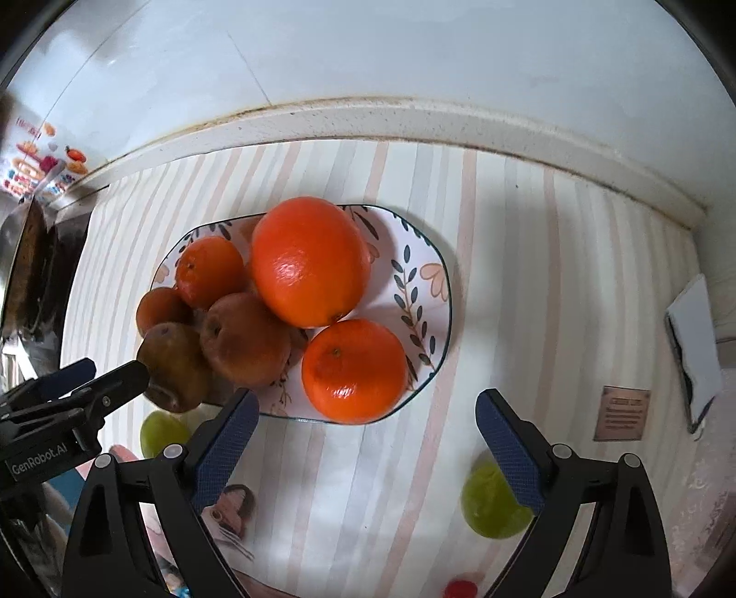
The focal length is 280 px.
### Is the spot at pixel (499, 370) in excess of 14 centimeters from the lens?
yes

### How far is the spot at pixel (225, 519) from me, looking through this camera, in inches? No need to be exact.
Approximately 8 inches.

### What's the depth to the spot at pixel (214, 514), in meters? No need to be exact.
Maybe 0.20 meters.

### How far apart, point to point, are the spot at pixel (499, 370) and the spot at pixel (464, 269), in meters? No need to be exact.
approx 0.08 meters

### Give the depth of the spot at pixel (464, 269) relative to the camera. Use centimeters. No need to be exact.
I'd estimate 21 centimeters.

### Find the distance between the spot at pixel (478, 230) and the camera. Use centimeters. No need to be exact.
It's about 21 centimeters away.

